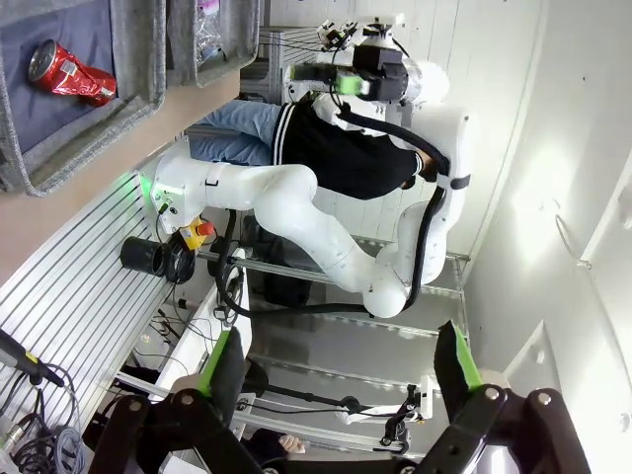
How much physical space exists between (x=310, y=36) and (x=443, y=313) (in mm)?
2839

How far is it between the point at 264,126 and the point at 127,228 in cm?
86.4

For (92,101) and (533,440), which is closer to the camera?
(533,440)

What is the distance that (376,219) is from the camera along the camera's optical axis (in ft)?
12.65

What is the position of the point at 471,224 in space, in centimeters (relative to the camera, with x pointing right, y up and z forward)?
(171.2, 19.4, 372.6)

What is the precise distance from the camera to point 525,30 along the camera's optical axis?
8.275 ft

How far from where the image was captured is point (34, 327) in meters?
0.49

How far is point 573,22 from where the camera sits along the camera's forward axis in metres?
1.96

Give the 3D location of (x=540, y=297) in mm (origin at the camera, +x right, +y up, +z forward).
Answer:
(1630, -405, 2242)

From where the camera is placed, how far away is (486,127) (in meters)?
3.13

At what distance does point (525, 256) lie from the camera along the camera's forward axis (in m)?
2.62

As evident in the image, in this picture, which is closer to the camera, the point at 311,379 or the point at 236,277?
the point at 236,277

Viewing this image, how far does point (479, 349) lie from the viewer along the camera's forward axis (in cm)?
309.0

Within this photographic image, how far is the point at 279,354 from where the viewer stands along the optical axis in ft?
10.38

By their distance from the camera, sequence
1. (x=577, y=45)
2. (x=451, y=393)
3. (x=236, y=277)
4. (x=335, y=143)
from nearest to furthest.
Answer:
1. (x=451, y=393)
2. (x=236, y=277)
3. (x=335, y=143)
4. (x=577, y=45)

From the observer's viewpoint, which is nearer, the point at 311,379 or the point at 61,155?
the point at 61,155

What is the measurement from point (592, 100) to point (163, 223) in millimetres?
2641

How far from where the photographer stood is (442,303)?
3530mm

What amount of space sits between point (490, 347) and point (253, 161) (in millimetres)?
2598

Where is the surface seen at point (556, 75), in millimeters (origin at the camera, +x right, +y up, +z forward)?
(2034, 1416, 2325)

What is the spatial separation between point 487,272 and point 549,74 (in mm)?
2048

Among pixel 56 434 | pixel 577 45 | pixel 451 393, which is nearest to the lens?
pixel 451 393

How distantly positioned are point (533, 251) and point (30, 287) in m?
3.00
